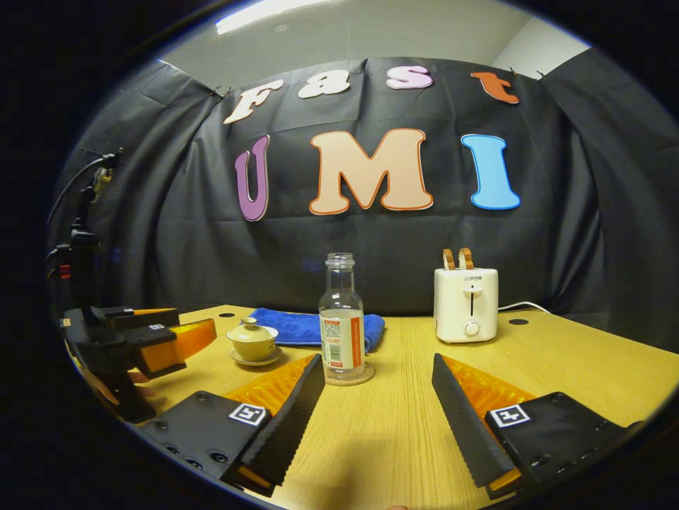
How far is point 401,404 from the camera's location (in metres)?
0.22

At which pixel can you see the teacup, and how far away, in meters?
(253,341), 0.325 meters

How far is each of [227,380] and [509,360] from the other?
47.7 cm

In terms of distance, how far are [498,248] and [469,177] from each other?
10.67 inches

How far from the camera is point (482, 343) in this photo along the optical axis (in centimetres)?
37.2

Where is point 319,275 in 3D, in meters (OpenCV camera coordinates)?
(-0.066, 0.073, 0.721)

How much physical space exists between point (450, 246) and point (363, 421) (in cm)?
57.1

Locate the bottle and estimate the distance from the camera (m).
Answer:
[341, 319], 0.293 m

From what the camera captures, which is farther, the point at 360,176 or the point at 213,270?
the point at 213,270

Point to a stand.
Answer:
[76, 241]

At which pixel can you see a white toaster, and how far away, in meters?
(466,304), 0.378 meters

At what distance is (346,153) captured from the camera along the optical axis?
66.7 cm

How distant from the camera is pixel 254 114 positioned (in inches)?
31.55

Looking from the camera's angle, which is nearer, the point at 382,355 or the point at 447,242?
the point at 382,355

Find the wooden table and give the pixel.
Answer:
(568, 367)

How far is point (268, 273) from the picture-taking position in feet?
2.52

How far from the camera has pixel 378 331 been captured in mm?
463

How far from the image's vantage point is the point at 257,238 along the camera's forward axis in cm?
76.9

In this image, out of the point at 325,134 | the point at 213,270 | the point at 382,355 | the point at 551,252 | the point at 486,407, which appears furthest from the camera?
the point at 213,270

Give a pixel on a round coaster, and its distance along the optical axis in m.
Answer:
[366, 375], 0.308 m

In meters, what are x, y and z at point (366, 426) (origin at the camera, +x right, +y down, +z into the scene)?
(0.017, 0.214, 0.182)

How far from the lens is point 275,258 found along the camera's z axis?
2.481ft

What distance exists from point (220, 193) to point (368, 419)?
95.1 centimetres
